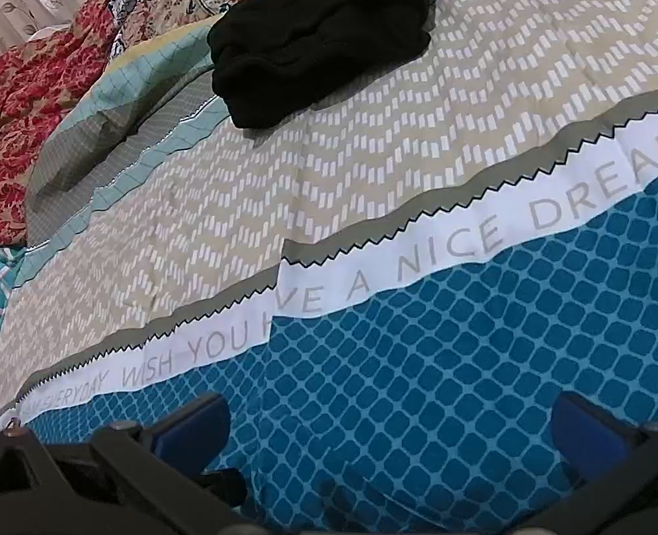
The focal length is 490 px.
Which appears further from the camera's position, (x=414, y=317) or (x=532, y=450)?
(x=414, y=317)

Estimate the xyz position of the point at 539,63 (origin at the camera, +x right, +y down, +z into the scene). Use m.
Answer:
(0.129, -0.131, 0.272)

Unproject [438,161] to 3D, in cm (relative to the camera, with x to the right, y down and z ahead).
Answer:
(6.5, -6.5, 28.9)

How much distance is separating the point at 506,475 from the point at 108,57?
1101 mm

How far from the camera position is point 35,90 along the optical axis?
0.986 meters

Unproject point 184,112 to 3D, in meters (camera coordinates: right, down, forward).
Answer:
(-0.211, -0.220, 0.664)

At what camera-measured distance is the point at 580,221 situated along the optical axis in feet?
0.667

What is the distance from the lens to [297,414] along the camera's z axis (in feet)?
0.760

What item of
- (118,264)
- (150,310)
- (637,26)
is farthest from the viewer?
(118,264)

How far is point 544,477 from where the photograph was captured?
150 mm

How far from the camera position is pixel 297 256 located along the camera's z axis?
31.1 centimetres

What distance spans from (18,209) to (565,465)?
103.5cm

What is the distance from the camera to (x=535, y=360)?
0.181 meters

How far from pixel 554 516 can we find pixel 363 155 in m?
0.310

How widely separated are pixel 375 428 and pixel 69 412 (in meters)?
0.324

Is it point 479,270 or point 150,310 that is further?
point 150,310

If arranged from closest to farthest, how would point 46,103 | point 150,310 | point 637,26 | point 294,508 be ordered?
point 294,508 → point 637,26 → point 150,310 → point 46,103

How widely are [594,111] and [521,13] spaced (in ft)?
0.455

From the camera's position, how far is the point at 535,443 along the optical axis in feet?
0.515

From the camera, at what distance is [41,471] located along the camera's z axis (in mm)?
68

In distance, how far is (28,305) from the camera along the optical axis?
676 millimetres

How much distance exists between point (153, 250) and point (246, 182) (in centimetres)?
11.6

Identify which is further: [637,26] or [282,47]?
[282,47]
